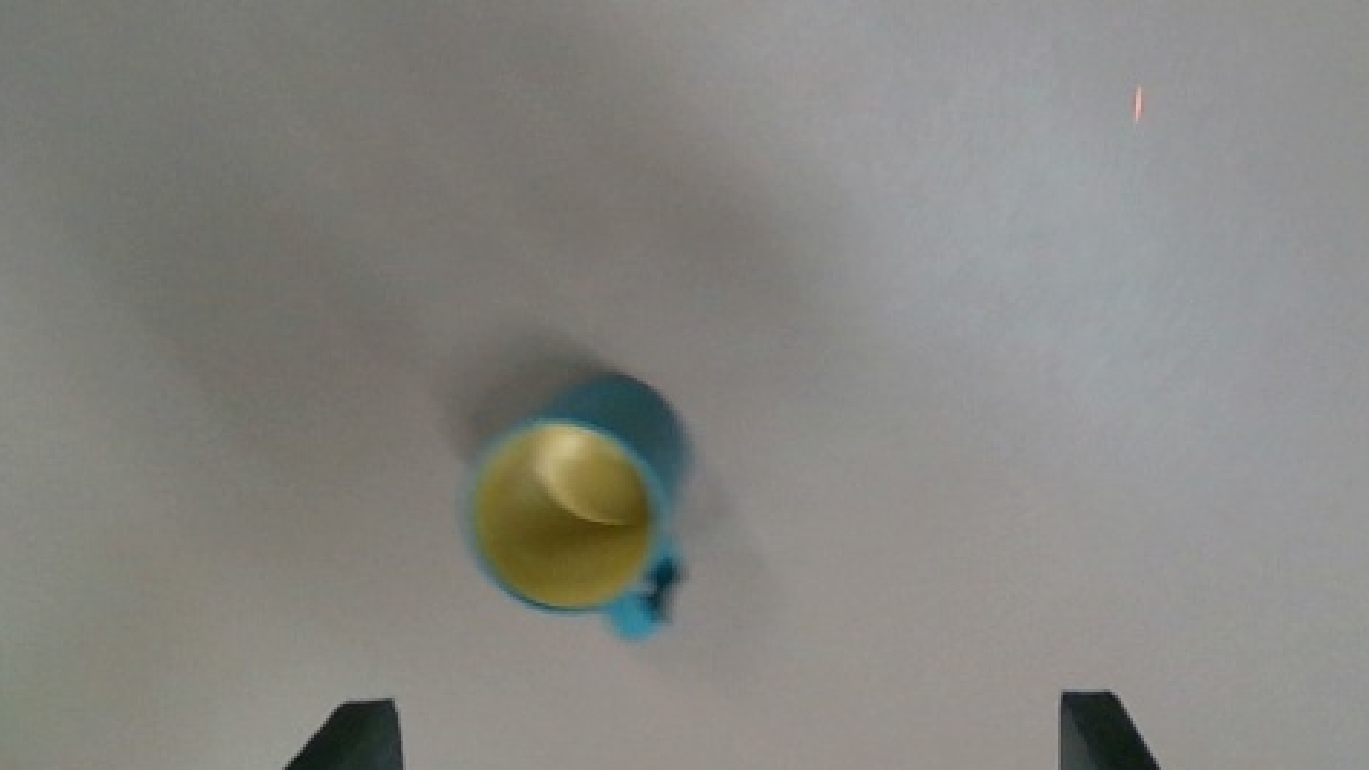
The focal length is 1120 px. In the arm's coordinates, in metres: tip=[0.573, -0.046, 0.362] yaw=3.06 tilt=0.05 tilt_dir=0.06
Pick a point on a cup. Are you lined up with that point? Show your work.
Cup: at (572, 491)
Going straight down, the gripper lands at: (817, 339)
Gap right in the image ≈ -0.117 m
Gap up in the image ≈ -0.071 m
Image right, in the arm's axes = (cos(yaw), sin(yaw)) = (cos(3.06), sin(3.06)) = (-0.997, 0.082)
Image up, in the arm's axes = (-sin(yaw), cos(yaw)) = (-0.082, -0.997)
Move = gap right × image right + gap up × image up = -0.117 × (-0.997, 0.082) + (-0.071) × (-0.082, -0.997) = (0.122, 0.061) m
Goal = tip + move = (0.573, -0.046) + (0.122, 0.061) = (0.695, 0.015) m
Distance to move = √(0.122² + 0.061²) = 0.136 m
Lined up (within 0.02 m)? 0.136 ≥ 0.02, so no
